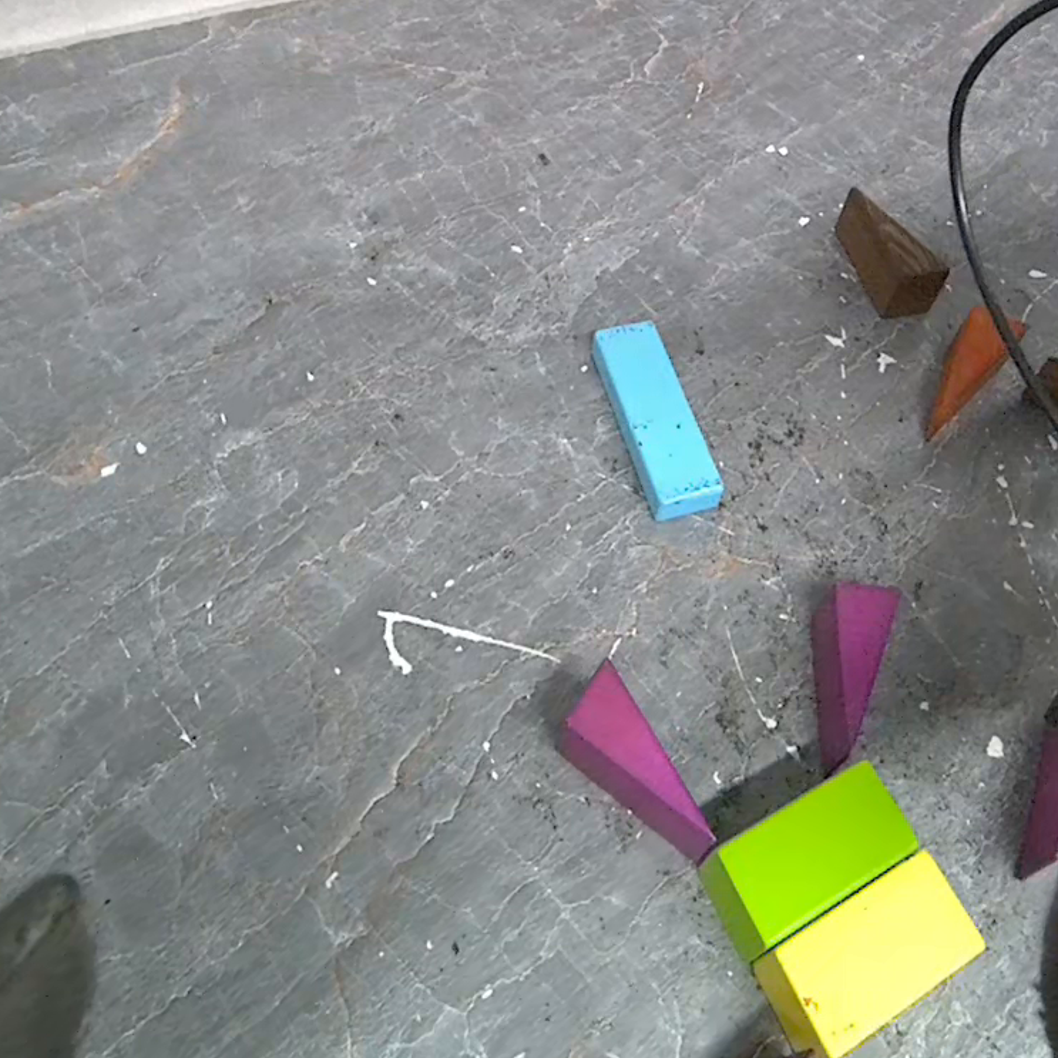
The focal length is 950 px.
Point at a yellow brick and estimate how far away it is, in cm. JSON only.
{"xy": [879, 951], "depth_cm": 28.1}
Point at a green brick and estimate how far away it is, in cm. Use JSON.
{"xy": [832, 839], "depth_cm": 29.7}
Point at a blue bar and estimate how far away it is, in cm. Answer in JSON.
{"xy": [671, 453], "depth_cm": 39.1}
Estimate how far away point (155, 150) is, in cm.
48.1
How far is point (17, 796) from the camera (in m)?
0.311
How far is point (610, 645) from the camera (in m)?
0.357
